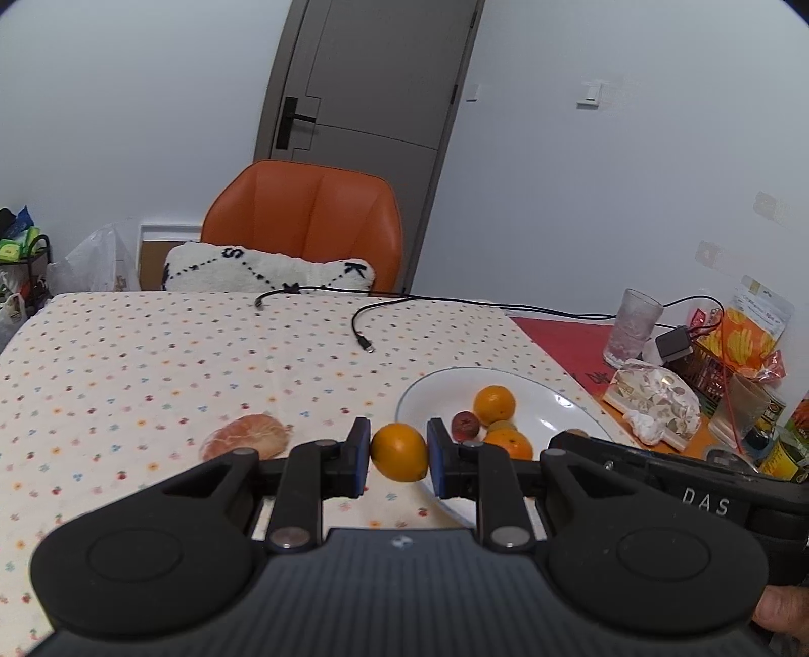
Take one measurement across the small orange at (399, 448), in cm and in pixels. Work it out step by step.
True size ~ 2.4 cm
Edge pixels: (399, 422), (399, 481)
Apparent size = 481 - 422 = 59 px
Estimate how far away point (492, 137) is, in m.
1.37
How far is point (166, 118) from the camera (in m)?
1.15
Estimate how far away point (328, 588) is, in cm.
4.7
